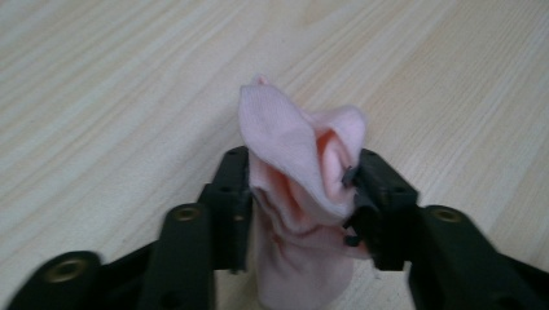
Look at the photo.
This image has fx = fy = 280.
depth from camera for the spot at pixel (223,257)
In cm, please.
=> 7.3 cm
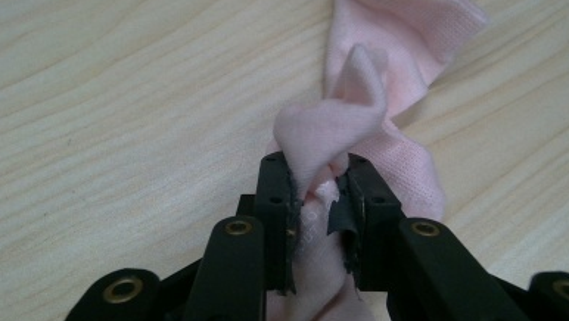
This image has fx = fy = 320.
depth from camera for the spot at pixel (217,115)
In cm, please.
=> 12.5 cm
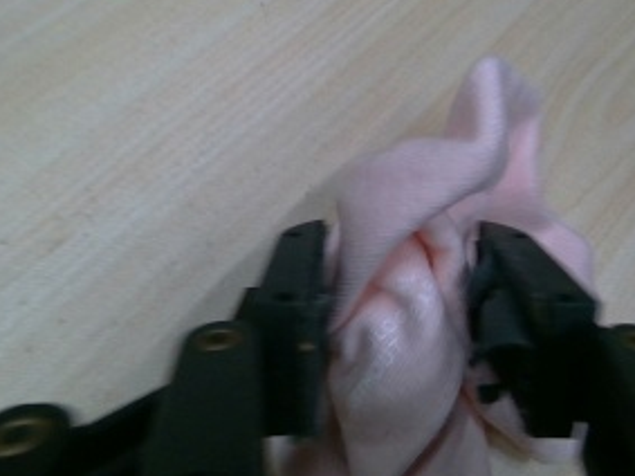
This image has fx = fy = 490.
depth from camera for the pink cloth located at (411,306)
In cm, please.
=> 8.6 cm
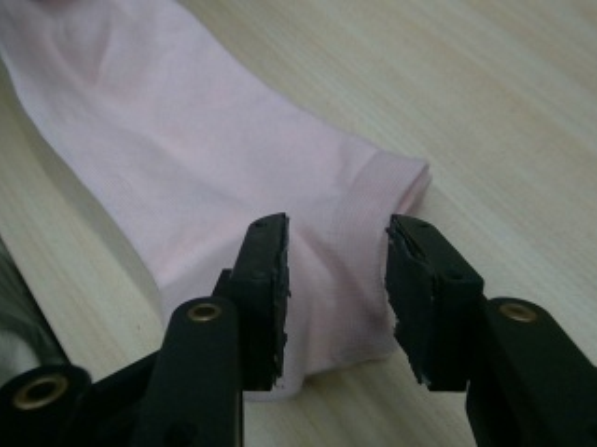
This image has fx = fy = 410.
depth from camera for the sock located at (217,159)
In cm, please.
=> 15.3 cm
